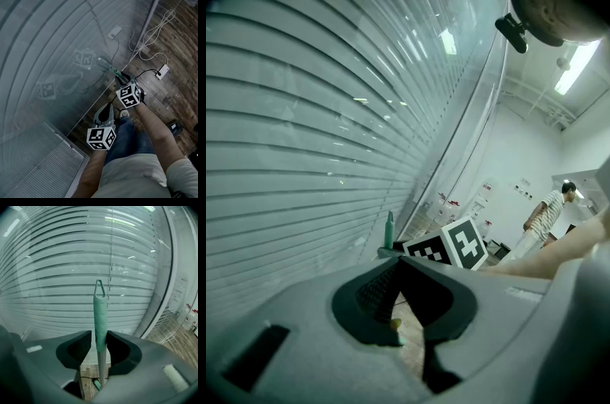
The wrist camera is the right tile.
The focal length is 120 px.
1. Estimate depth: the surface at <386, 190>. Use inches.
10.5 inches
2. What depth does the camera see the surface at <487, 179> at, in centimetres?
234.2 centimetres
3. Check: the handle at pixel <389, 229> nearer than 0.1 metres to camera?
nope
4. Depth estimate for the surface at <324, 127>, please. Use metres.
0.089 metres
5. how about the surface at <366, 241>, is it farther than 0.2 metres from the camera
yep
